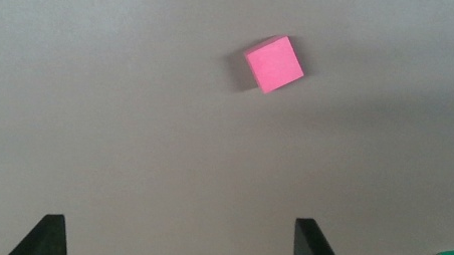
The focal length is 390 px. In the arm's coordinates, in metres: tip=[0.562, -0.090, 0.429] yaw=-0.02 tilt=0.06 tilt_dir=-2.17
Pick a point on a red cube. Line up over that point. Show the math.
Red cube: at (272, 62)
Where the gripper would land: (207, 95)
Error right in the picture ≈ 0.091 m
Error up in the picture ≈ 0.051 m
Picture right, in the arm's axes = (cos(yaw), sin(yaw)) = (cos(-0.02), sin(-0.02)) = (1.000, -0.020)
Picture up, in the arm's axes = (-sin(yaw), cos(yaw)) = (0.020, 1.000)
Move = error right × picture right + error up × picture up = 0.091 × (1.000, -0.020) + 0.051 × (0.020, 1.000) = (0.092, 0.049) m
New position = tip + move = (0.562, -0.090) + (0.092, 0.049) = (0.654, -0.041) m
Length of the move = √(0.092² + 0.049²) = 0.104 m
Already lined up (within 0.02 m)? 0.104 ≥ 0.02, so no
